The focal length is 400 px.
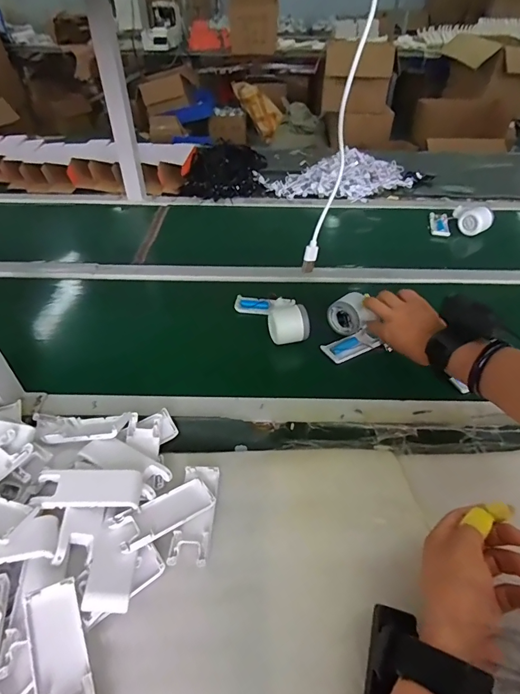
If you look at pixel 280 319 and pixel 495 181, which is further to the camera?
pixel 495 181

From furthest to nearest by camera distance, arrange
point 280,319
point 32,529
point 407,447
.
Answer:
point 280,319
point 407,447
point 32,529

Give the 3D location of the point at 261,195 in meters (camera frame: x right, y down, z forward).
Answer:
(0.004, -0.410, 1.078)

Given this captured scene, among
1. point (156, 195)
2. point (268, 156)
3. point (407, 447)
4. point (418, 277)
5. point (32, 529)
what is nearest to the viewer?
point (32, 529)

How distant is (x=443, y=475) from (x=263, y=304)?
390mm

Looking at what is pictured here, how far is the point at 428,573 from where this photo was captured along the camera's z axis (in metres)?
0.30

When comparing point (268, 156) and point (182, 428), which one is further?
point (268, 156)

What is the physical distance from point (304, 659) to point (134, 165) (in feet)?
3.33

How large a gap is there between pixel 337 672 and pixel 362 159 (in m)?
1.17

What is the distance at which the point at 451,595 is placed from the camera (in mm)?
281

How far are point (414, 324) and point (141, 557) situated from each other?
43.0 cm

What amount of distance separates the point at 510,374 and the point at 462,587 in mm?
221

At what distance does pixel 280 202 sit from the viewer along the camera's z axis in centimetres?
104.5

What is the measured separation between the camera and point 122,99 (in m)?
0.88

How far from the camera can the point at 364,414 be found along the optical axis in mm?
540

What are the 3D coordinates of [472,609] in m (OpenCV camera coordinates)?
(0.146, 0.180, 0.273)

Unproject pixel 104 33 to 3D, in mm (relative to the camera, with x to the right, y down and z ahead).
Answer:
(-313, -631, 804)

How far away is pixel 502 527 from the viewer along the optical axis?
13.22 inches

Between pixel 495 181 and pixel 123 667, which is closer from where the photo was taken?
pixel 123 667

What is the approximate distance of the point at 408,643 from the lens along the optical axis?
281mm

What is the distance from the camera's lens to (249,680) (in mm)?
316

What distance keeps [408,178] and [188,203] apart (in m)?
0.63

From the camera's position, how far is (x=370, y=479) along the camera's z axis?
456mm
